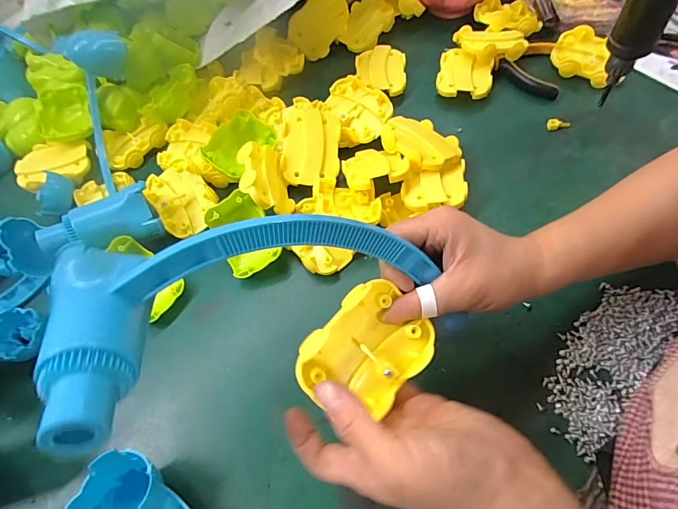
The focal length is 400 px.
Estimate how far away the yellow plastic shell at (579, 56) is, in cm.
49.0
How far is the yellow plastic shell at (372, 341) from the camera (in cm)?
25.1
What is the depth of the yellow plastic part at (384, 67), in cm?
51.3
